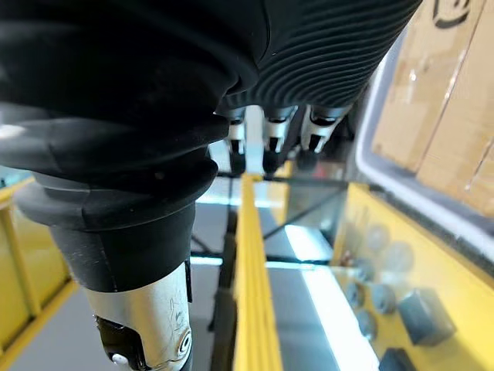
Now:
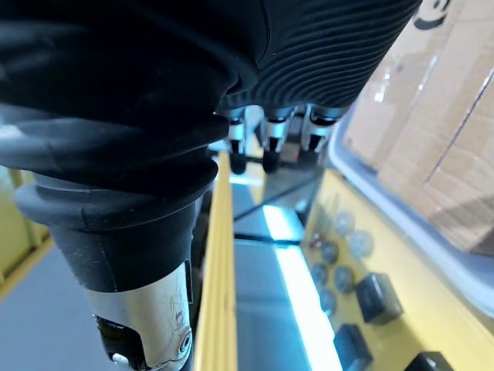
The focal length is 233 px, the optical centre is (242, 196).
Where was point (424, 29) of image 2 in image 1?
[447, 28]
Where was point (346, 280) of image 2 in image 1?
[386, 299]
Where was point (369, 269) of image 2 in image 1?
[412, 285]
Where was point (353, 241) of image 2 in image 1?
[390, 256]
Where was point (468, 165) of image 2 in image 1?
out of view
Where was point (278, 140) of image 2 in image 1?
on the gripper
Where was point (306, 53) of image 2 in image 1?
on the gripper
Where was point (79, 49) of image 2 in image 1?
on the gripper
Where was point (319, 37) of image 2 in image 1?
on the gripper
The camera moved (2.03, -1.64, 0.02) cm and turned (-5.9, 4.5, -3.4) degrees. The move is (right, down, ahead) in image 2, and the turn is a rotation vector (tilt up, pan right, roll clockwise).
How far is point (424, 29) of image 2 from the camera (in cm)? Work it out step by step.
Match in image 1: (447, 28)
Lens distortion: too large to triangulate
Estimated depth ≈ 24.6 cm
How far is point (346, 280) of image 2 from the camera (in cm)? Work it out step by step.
Match in image 1: (386, 299)
Lens distortion: small
With the camera's turn undone = (386, 299) rotated by (5.9, -4.5, 3.4) degrees = (352, 275)
Parallax in x = 352 − 346 = 6 px, too small to triangulate
Estimated depth ≈ 77.7 cm
